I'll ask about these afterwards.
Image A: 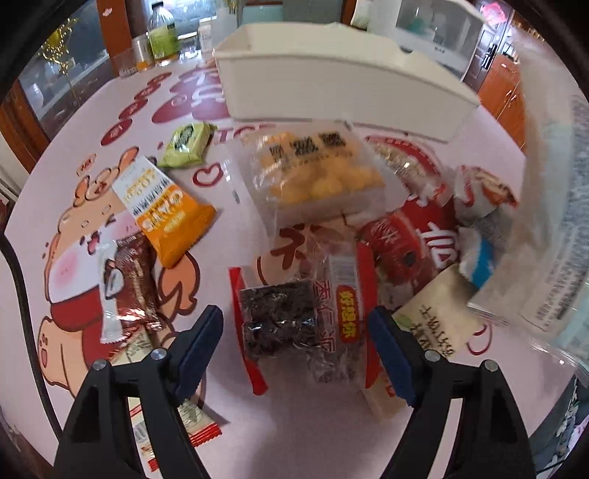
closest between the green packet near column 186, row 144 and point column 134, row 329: point column 134, row 329
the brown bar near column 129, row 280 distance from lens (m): 0.12
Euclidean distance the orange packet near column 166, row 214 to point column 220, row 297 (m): 0.07
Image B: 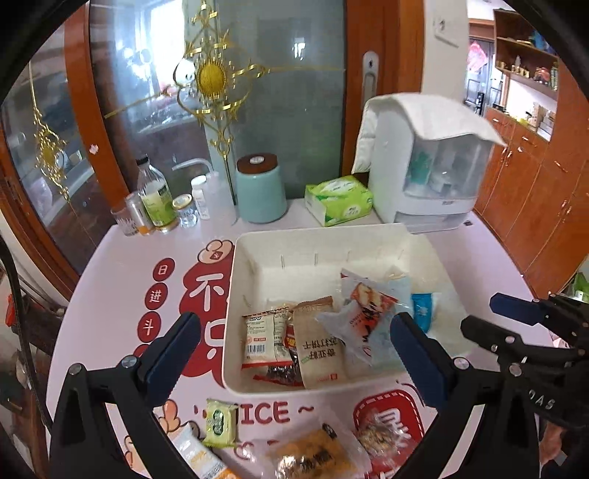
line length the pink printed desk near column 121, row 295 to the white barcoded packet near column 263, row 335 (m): 0.34
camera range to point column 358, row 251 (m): 0.39
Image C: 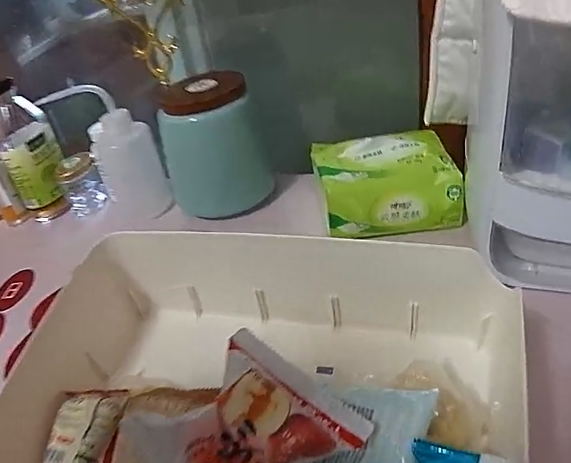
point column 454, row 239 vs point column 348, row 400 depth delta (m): 0.18
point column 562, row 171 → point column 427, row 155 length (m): 0.14
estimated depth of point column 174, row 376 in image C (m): 0.36
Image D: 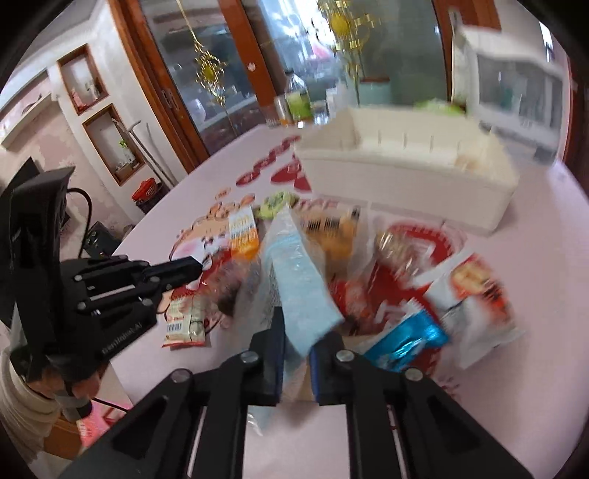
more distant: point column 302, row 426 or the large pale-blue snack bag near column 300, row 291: point column 302, row 426
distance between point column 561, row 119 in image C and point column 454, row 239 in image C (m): 0.17
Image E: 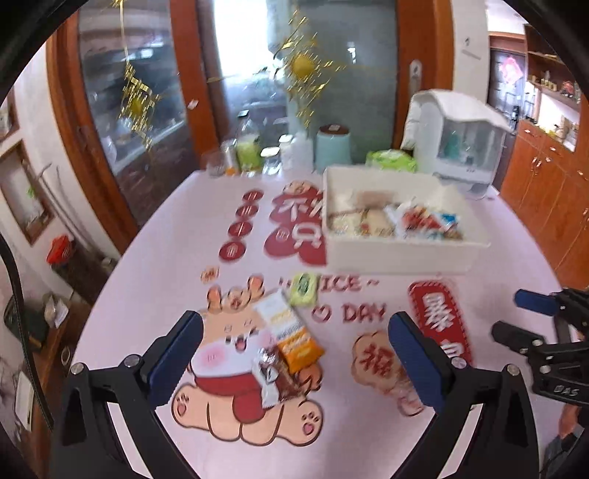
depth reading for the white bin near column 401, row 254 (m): 0.33
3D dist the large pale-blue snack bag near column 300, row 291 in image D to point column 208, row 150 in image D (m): 1.35
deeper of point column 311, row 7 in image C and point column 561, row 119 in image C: point column 311, row 7 in image C
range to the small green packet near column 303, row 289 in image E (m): 0.34
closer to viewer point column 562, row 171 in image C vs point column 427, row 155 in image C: point column 562, row 171 in image C
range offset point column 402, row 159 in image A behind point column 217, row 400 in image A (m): 0.05
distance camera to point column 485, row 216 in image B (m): 1.47
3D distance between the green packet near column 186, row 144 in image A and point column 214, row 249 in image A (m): 0.11
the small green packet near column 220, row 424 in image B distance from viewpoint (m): 0.21
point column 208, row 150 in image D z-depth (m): 1.18
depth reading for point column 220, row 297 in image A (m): 0.14
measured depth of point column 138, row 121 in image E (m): 0.63
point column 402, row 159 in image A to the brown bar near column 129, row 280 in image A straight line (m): 0.23
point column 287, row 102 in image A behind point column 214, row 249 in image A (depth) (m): 0.04
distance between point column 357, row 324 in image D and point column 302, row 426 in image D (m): 0.11
